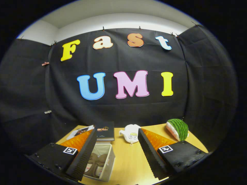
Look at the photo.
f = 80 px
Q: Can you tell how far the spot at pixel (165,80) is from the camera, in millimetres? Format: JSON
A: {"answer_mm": 875}
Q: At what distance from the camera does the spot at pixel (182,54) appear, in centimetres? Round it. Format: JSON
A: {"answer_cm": 84}
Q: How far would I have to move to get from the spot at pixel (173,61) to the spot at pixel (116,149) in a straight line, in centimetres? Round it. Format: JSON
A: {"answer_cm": 119}
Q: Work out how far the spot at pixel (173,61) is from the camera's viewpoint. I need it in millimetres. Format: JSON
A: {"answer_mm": 857}
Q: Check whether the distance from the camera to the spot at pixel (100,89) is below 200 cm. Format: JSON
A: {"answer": true}
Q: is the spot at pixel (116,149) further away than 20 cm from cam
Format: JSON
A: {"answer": true}
